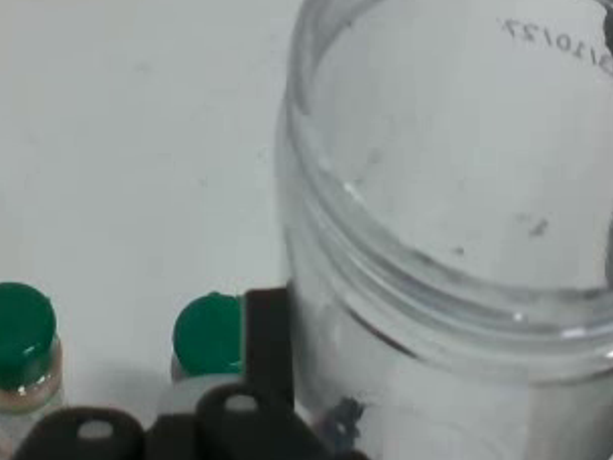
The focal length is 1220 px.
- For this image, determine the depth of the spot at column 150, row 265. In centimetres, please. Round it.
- 59 cm
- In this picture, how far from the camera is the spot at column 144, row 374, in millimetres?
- 558 mm
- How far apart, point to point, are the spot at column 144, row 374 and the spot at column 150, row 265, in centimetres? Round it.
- 6 cm
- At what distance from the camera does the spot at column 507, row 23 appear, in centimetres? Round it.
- 18 cm
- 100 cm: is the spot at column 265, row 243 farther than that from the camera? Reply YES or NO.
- NO
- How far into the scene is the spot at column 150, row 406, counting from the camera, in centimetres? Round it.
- 55 cm
